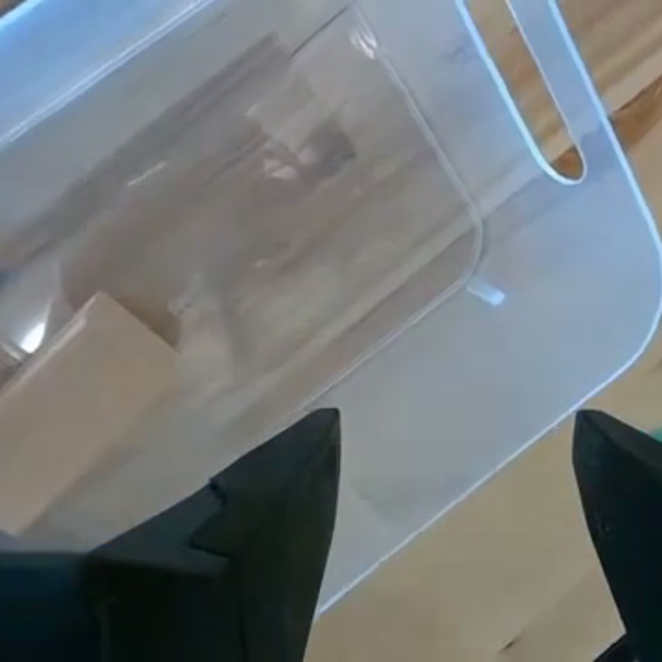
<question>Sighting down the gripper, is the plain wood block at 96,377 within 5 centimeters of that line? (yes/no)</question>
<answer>no</answer>
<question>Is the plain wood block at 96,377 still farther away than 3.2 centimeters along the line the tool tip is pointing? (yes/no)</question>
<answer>yes</answer>
